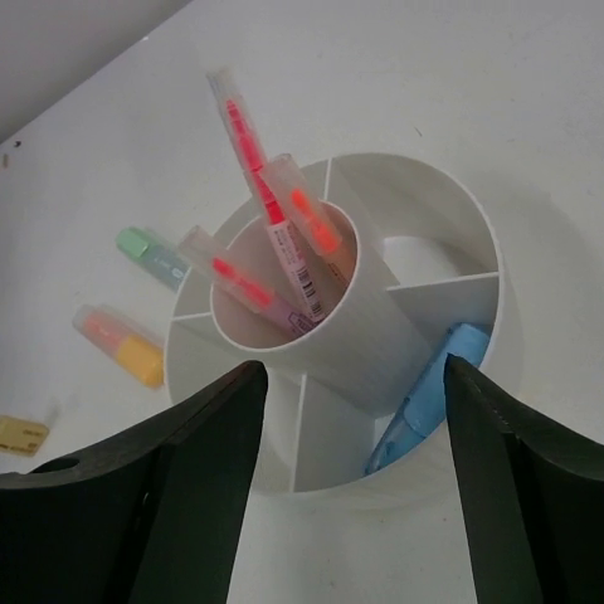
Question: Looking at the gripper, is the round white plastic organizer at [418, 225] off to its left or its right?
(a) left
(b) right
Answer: b

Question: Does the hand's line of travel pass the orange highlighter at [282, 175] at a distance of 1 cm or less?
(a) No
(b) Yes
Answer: a

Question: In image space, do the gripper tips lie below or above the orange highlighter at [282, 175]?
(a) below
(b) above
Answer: a

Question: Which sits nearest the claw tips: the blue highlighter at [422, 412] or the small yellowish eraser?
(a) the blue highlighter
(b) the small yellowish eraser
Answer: a

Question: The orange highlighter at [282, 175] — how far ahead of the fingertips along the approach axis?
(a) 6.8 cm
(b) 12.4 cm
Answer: a

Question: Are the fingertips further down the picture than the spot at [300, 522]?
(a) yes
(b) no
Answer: b

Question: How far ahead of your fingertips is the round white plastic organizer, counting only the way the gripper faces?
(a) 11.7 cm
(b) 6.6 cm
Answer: a

